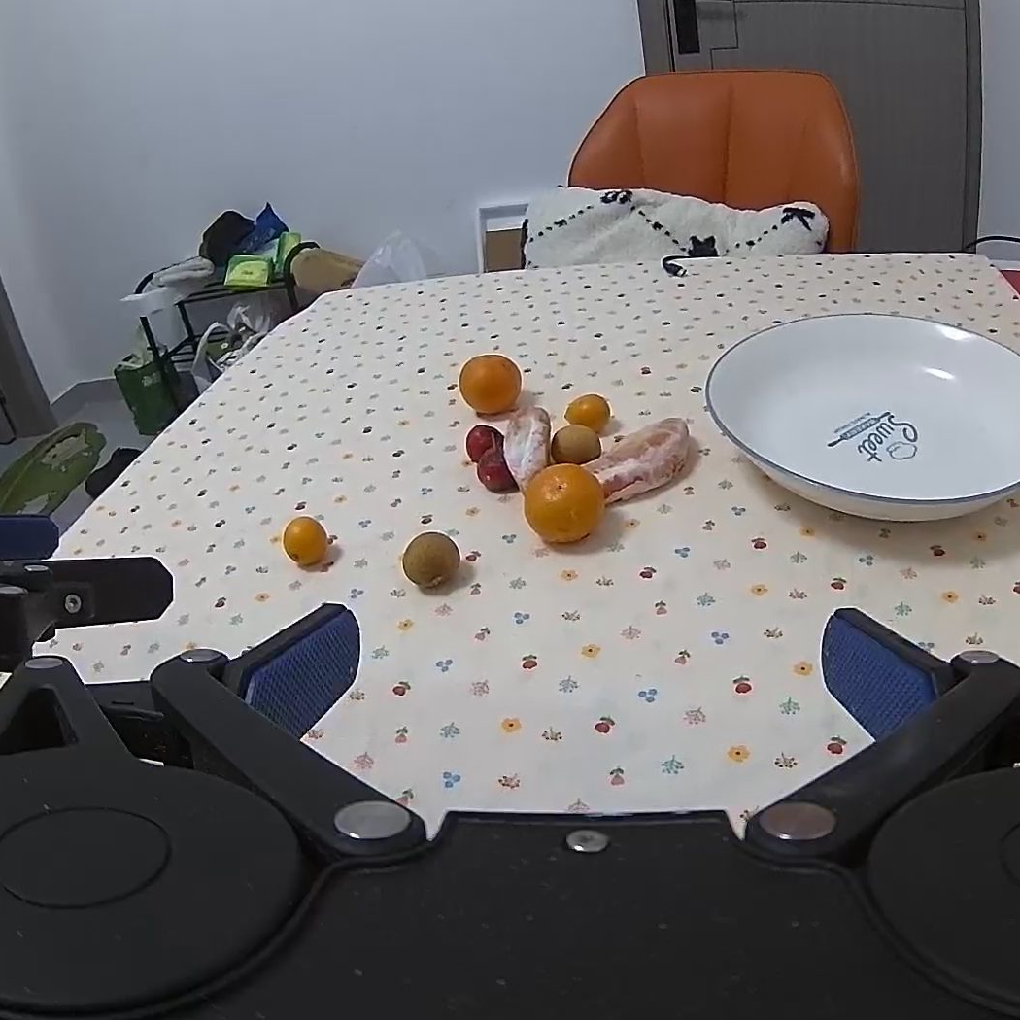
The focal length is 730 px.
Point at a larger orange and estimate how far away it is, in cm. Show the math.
Location: (563, 499)
Opposite edges: (524, 503), (604, 503)
Span in the image = 604 - 524 = 80 px
Actual span ≈ 3.9 cm
Depth = focal length × actual span / span in the image = 730 × 3.9 / 80 = 35.6 cm
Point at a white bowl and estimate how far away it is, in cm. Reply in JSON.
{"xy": [876, 416], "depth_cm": 41.3}
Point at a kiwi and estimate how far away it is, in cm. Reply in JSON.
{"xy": [428, 557], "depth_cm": 33.4}
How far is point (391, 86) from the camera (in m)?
1.753
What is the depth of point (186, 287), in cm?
192.4
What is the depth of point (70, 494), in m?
1.864
